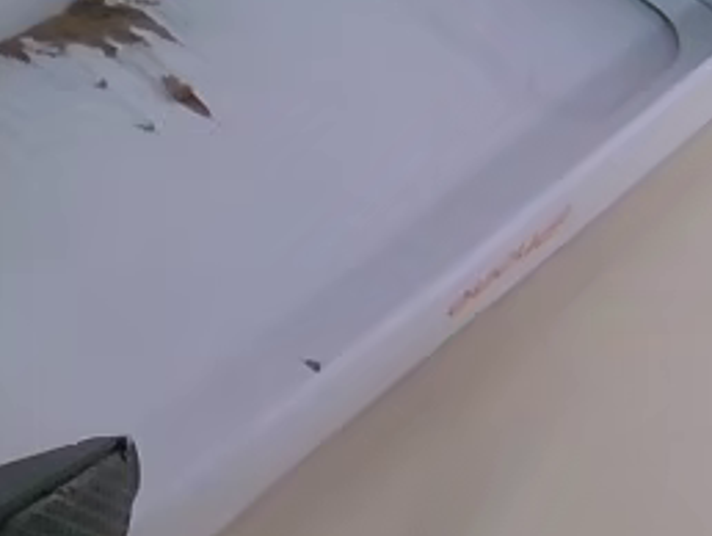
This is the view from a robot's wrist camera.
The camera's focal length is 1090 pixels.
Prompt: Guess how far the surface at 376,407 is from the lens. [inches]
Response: 7.4 inches

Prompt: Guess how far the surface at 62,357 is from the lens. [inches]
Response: 7.4 inches

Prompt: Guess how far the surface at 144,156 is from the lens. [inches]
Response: 8.5 inches

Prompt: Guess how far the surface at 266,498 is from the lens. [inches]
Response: 6.9 inches

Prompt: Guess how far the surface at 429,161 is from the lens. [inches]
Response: 8.8 inches

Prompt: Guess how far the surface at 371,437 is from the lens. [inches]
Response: 7.3 inches

